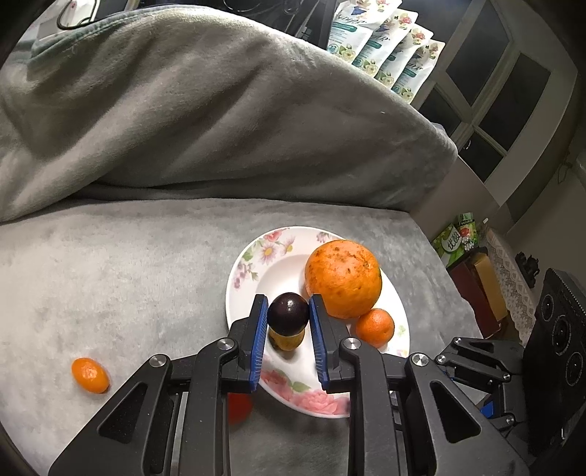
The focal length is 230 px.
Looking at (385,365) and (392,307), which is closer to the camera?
(385,365)

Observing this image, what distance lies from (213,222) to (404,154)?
0.971ft

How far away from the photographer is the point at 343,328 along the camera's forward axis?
0.089 meters

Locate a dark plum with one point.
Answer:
[288,313]

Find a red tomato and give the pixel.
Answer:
(240, 406)

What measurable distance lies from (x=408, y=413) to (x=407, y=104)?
1.090ft

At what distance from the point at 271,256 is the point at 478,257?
0.800 m

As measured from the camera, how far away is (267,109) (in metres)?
0.181

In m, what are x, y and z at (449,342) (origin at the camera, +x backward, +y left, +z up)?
(-0.238, -0.230, -0.141)

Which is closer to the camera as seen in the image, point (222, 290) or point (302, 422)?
point (302, 422)

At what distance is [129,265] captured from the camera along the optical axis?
156 millimetres

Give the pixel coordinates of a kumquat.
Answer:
[90, 375]

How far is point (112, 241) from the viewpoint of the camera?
0.160 m

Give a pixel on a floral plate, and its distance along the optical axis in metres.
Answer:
[252,253], 0.184 metres

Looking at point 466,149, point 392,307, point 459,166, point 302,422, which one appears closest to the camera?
point 302,422

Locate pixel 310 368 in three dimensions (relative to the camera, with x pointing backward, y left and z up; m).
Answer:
(-0.161, -0.018, -0.101)

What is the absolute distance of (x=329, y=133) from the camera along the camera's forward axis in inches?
9.15

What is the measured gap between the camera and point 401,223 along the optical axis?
0.394 m

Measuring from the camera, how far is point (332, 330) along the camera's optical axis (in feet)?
0.290

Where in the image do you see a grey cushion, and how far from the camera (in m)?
(183, 121), 0.159 m

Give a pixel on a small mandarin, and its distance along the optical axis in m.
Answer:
(375, 327), 0.172 m

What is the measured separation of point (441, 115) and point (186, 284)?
1830mm

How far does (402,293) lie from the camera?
0.884 feet
